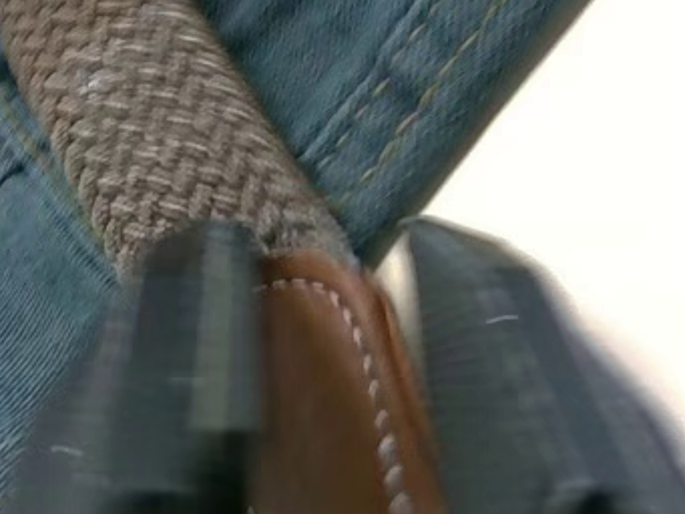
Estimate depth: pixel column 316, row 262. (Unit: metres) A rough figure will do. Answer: 0.09 metres
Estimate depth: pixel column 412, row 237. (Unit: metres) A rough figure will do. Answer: 0.10 metres
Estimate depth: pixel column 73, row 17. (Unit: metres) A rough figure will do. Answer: 0.11 metres
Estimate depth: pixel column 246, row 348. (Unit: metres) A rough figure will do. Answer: 0.07 metres
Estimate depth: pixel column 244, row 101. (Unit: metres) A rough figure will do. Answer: 0.10 metres
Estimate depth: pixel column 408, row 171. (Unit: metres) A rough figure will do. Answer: 0.11 metres
